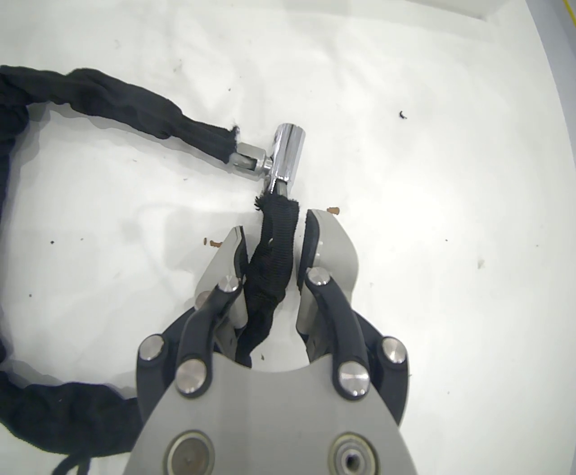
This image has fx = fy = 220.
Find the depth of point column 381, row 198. about 15.4 centimeters
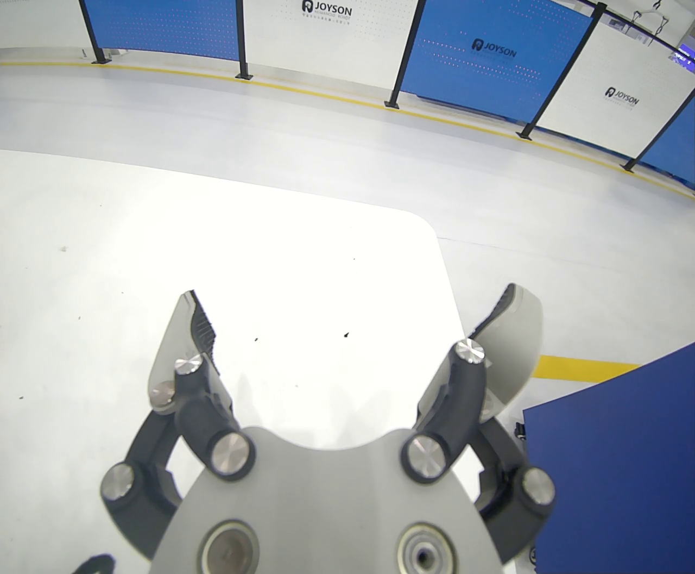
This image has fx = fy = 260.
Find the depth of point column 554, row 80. about 214.2 centimeters
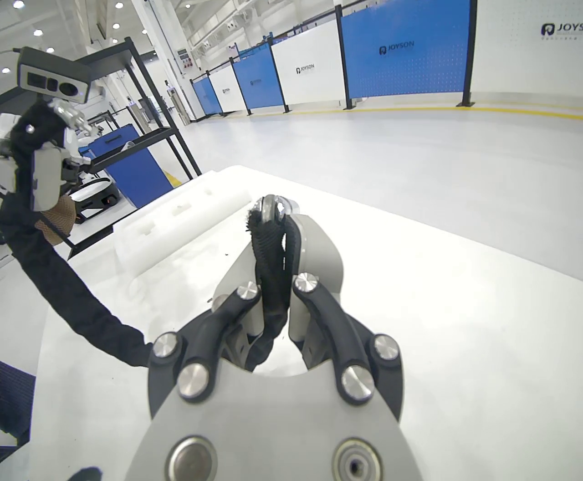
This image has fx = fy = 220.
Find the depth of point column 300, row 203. about 45.9 centimeters
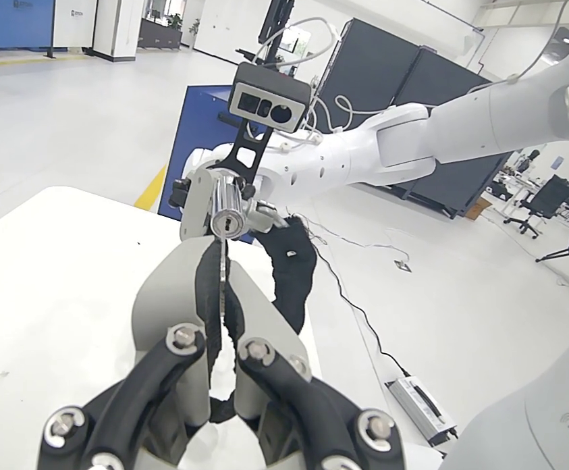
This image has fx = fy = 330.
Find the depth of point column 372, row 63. about 370.3 centimeters
